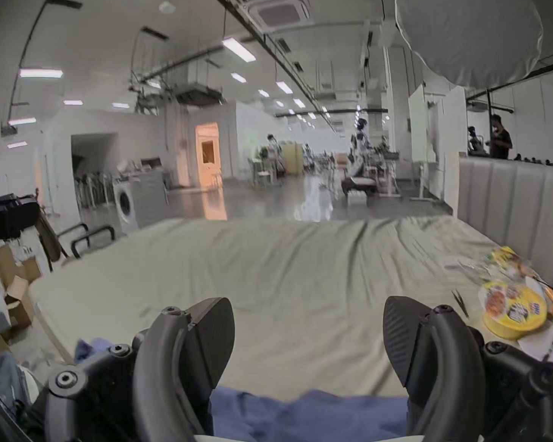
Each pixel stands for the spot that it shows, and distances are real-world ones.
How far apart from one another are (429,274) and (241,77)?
860.4 centimetres

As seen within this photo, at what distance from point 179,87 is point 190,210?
15.402 ft

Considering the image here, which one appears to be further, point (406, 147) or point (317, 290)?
point (406, 147)

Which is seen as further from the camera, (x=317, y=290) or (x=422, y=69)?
(x=422, y=69)

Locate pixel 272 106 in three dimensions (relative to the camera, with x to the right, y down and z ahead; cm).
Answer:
(-23.6, -416.7, 719.0)

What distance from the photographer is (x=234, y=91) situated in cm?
710.1

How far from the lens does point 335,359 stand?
34.9 cm

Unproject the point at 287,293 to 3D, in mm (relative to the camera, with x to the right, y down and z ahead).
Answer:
(27, 204, 581)

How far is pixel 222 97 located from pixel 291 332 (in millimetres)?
8507

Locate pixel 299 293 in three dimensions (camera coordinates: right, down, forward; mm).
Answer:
(60, 202, 574)

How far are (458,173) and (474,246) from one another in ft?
1.70

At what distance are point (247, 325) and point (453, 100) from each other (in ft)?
10.99

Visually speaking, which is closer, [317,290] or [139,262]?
[317,290]

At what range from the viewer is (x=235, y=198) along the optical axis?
4974 millimetres

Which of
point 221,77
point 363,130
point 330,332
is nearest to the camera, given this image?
point 330,332

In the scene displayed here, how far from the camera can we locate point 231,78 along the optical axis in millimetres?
6959

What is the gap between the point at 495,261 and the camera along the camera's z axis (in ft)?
1.26

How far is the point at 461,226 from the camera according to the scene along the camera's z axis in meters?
0.78

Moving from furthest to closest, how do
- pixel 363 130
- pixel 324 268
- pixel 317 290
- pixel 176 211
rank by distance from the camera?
pixel 176 211
pixel 363 130
pixel 324 268
pixel 317 290

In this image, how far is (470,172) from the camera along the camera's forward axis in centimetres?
74.0

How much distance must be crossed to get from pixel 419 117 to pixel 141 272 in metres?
4.59

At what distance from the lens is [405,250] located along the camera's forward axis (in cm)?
70.9

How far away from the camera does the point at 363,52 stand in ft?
16.45
